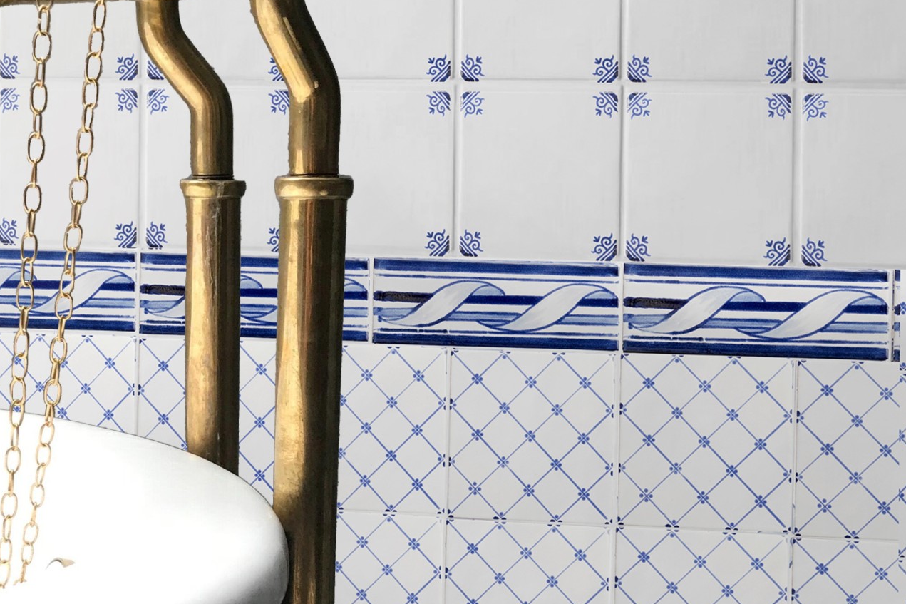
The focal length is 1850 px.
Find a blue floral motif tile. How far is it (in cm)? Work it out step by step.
Position in the image: (757, 312)
Opposite edges: (624, 306), (887, 314)
Size in pixels = √((887 − 624)² + (314 − 306)²) = 263 px
Actual size ≈ 19.3 cm
Depth = focal length × actual size ÷ size in pixels = 1850 × 19.3 ÷ 263 = 135.8 cm
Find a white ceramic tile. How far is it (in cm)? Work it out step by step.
Position in the image: (708, 171)
Opposite edges: (694, 262), (721, 87)
Size in pixels = √((721 − 694)² + (262 − 87)²) = 177 px
Actual size ≈ 12.9 cm
Depth = focal length × actual size ÷ size in pixels = 1850 × 12.9 ÷ 177 = 134.8 cm
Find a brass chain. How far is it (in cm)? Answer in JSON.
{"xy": [71, 229], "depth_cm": 121.5}
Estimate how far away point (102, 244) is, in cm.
143.5
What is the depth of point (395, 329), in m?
1.388
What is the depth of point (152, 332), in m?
1.426
